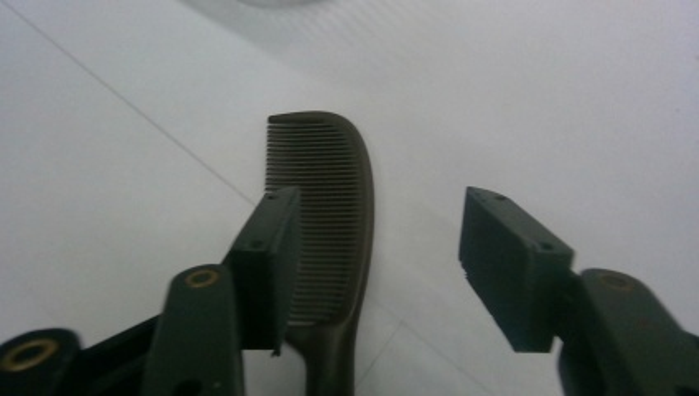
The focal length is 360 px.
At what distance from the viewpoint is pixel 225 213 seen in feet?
0.555

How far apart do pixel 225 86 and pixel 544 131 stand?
0.169 meters

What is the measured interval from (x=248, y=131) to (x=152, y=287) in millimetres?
86

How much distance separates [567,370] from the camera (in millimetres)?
66

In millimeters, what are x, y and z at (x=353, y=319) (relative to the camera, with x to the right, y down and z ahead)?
(2, 51, 150)

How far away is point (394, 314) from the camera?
0.503ft

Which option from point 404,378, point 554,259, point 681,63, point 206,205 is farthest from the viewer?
point 681,63

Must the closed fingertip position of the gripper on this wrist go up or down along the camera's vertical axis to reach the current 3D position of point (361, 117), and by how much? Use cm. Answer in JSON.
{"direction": "up", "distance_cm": 4.8}

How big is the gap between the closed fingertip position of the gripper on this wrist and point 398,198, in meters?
0.060

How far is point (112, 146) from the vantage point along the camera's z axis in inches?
7.16

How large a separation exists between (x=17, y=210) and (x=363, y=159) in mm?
168

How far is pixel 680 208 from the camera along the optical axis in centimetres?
16.7

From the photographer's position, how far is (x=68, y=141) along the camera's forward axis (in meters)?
0.183

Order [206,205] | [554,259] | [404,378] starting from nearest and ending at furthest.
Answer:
[554,259] → [404,378] → [206,205]

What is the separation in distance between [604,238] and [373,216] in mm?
106

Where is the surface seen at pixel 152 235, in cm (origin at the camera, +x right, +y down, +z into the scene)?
(-9.1, 1.7, 16.6)

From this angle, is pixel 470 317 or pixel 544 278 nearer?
pixel 544 278

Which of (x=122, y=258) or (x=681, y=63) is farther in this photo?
(x=681, y=63)

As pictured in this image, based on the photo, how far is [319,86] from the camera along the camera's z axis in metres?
0.193

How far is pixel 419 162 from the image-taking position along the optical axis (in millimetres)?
177

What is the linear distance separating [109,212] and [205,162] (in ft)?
0.164

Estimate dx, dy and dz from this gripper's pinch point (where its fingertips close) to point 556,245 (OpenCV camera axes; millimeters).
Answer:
(33, 3, -41)

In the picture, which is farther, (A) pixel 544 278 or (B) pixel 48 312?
(B) pixel 48 312

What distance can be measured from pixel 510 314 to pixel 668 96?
0.623 feet

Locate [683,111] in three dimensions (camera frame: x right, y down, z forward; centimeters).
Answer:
(17.4, -4.5, 18.5)

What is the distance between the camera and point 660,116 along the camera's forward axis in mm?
184

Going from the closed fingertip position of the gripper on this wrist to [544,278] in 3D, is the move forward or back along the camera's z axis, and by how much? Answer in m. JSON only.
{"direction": "back", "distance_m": 0.042}
